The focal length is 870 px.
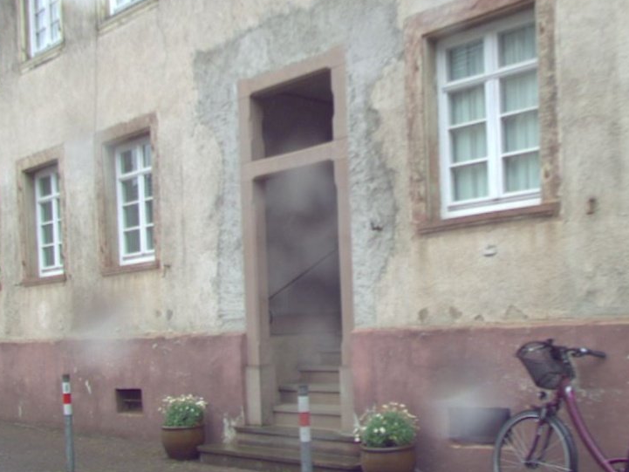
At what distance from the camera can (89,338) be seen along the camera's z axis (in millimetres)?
10711

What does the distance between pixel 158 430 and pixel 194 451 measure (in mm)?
1174

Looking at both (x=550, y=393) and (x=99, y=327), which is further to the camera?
(x=99, y=327)

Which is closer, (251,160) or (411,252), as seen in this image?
(411,252)

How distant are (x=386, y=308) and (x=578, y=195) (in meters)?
1.90

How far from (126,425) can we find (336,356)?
2726 mm

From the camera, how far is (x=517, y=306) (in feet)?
21.0

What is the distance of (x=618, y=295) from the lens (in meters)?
5.86

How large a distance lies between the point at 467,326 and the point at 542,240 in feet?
2.87

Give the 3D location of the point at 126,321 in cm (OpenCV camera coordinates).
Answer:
(-221, 98, 1017)

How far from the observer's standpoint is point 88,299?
1083 centimetres

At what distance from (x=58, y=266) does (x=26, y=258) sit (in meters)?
0.66

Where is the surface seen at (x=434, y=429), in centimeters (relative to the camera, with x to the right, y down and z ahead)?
(95, 149, 678)

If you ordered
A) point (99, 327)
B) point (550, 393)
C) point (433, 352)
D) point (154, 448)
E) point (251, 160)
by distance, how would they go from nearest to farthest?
point (550, 393) → point (433, 352) → point (251, 160) → point (154, 448) → point (99, 327)

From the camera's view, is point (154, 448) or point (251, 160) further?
point (154, 448)

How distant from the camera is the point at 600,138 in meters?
6.03

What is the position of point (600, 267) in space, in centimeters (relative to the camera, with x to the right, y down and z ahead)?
(196, 21, 597)

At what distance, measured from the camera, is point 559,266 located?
20.3ft

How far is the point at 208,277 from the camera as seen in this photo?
9067mm

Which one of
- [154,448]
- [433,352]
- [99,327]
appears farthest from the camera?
[99,327]

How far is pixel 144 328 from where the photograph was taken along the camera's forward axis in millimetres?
9857

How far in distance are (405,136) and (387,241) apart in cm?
84

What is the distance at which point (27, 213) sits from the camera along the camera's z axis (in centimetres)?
1224
